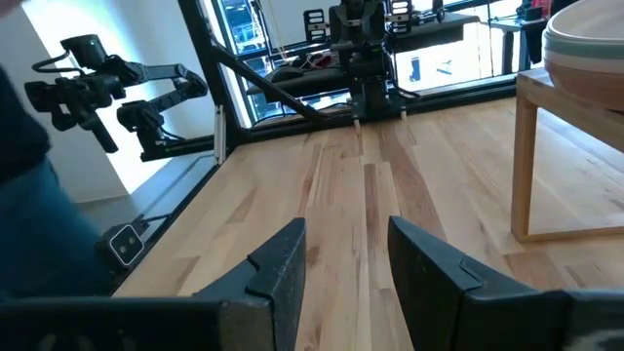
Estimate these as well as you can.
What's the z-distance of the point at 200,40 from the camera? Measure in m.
about 0.697 m
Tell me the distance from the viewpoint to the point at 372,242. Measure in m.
about 0.372 m
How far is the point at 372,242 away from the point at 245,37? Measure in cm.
about 372.6 cm
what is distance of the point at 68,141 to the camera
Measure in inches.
about 106.9 in
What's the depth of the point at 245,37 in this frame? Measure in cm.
about 358.5 cm
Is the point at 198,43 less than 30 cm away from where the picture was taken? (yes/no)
no
